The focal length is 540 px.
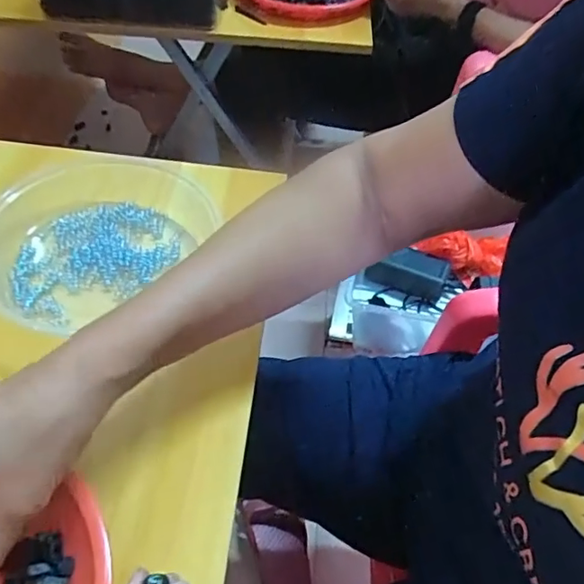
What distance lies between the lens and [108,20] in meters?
0.816

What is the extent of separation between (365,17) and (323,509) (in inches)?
27.18

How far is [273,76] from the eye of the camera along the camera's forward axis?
3.455ft

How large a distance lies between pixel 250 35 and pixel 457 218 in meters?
0.589

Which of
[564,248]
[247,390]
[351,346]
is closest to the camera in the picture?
[564,248]

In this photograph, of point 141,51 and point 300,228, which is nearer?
point 300,228

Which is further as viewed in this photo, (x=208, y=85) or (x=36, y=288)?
(x=208, y=85)

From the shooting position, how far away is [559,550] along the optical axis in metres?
0.221

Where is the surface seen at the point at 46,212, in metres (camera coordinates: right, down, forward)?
(-0.220, -0.072, 0.499)

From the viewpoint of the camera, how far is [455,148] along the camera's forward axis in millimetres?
317

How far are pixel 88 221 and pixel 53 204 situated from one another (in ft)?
0.122

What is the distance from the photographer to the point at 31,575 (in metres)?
0.319

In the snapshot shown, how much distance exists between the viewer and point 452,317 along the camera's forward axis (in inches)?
21.38

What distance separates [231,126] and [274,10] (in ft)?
1.338

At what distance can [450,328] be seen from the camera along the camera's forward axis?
545mm

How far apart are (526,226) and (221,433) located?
0.249 m

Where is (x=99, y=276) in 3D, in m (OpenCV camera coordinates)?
(-0.159, -0.013, 0.458)

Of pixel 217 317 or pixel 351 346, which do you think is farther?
pixel 351 346

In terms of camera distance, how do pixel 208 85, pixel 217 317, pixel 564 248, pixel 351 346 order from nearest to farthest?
pixel 564 248, pixel 217 317, pixel 351 346, pixel 208 85

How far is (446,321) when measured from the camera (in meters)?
0.551

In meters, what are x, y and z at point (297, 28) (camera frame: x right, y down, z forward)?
(0.009, -0.386, 0.785)

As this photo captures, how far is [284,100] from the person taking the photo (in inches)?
44.96

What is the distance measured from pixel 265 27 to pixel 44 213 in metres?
0.473
